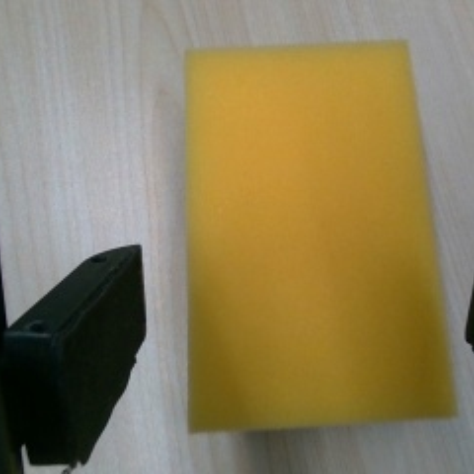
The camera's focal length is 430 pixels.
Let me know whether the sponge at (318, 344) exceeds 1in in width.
yes
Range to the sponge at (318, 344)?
around 11.4cm
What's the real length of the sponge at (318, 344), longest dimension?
around 10.7cm
